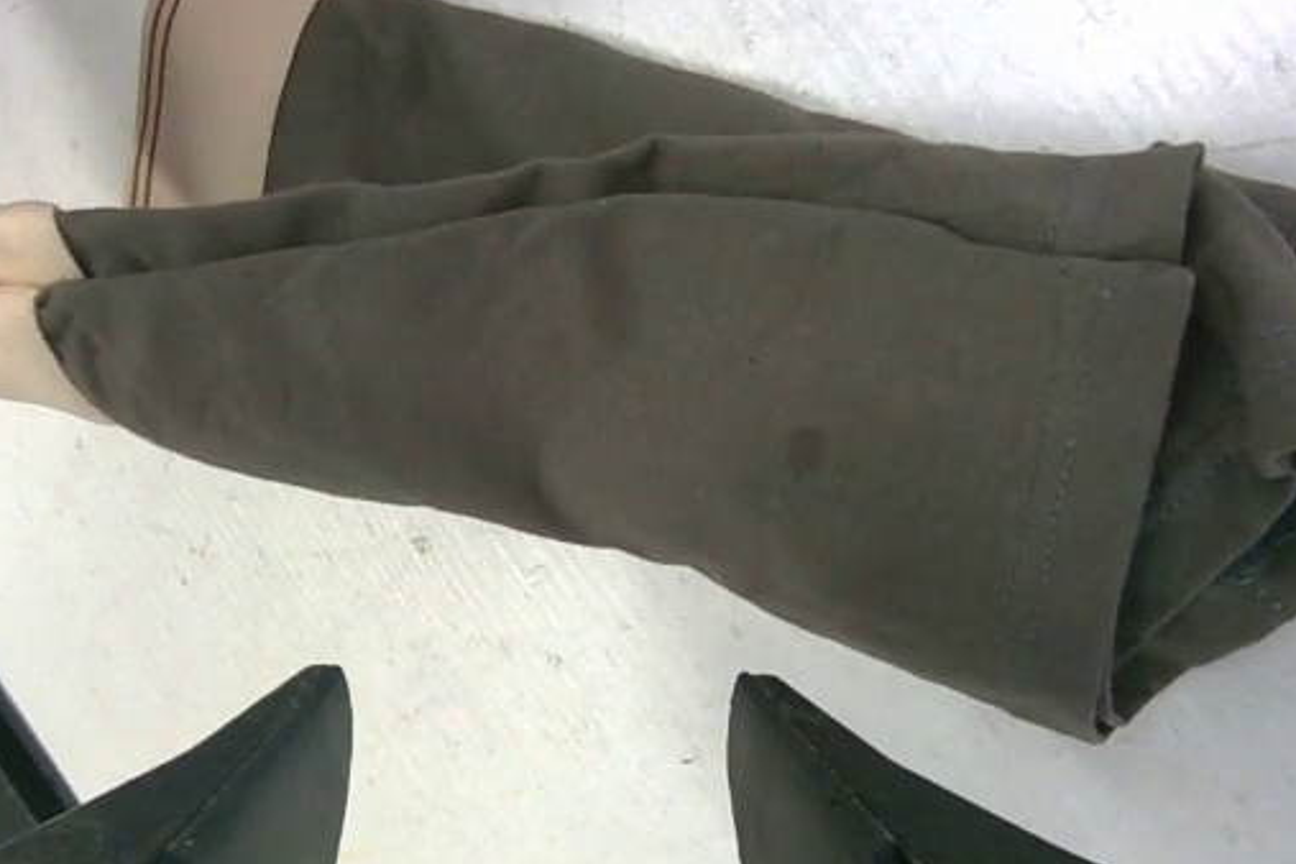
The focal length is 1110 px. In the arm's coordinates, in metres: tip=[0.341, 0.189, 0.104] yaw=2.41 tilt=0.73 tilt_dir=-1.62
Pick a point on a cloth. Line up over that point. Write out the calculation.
Cloth: pixel (1005, 400)
Where the gripper would land: (761, 527)
Gap right in the image: about 0.048 m
Gap up in the image: about 0.036 m
Image right, in the arm's axes = (cos(yaw), sin(yaw)) = (cos(2.41), sin(2.41)) = (-0.744, 0.668)
Image up, in the arm's axes = (-sin(yaw), cos(yaw)) = (-0.668, -0.744)
Move = gap right * image right + gap up * image up = 0.048 * (-0.744, 0.668) + 0.036 * (-0.668, -0.744) = (-0.060, 0.005) m
New position = tip + move = (0.341, 0.189) + (-0.060, 0.005) = (0.281, 0.194) m
Distance to move = sqrt((-0.060)^2 + 0.005^2) = 0.060 m
Lined up already (within 0.02 m)? 0.060 >= 0.02, so no
